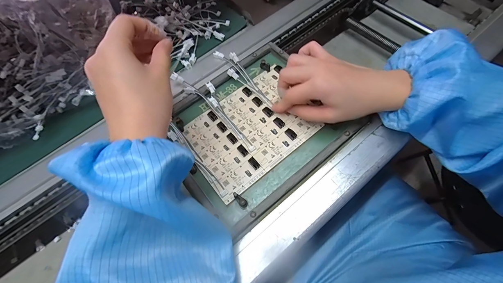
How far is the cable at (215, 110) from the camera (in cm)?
33.5
